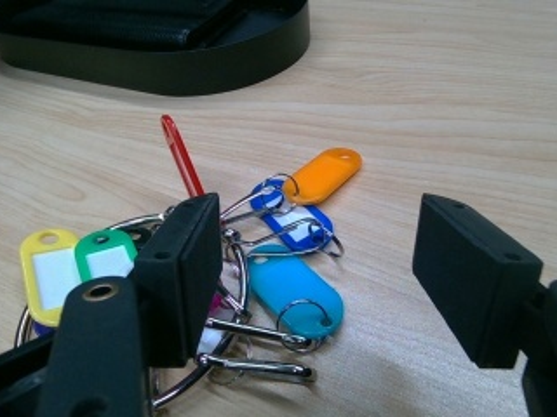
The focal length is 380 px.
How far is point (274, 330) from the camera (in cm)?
12.5
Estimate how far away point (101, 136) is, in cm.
22.7
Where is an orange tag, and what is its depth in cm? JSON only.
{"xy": [321, 178], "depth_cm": 17.6}
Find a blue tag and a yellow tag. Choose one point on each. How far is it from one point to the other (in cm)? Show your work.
Blue tag: at (293, 291), depth ≈ 13.4 cm
Yellow tag: at (51, 277), depth ≈ 14.1 cm
Gap across the image ≈ 9.0 cm
Depth gap = 14.1 - 13.4 = 0.7 cm
Distance = sqrt(gap across the image^2 + depth gap^2) = sqrt(9.0^2 + 0.7^2) = 9.0 cm
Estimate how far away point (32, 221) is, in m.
0.182
